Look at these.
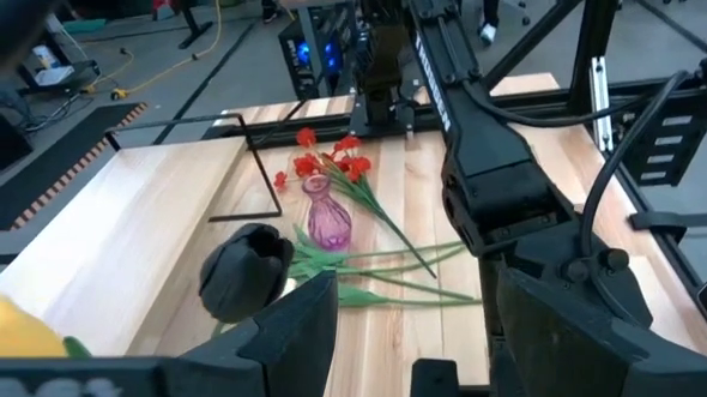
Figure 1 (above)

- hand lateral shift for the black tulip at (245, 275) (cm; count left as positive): +6.3
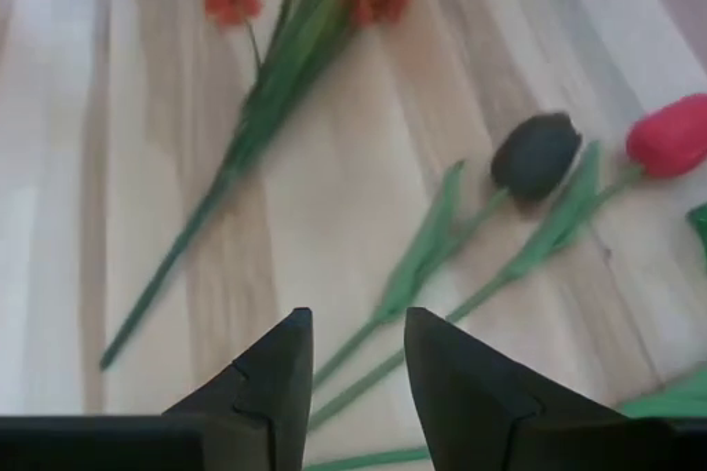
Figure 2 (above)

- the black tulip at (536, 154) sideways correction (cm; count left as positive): -9.6
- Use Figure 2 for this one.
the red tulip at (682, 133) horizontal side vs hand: right
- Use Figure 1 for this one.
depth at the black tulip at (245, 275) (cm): 14.6
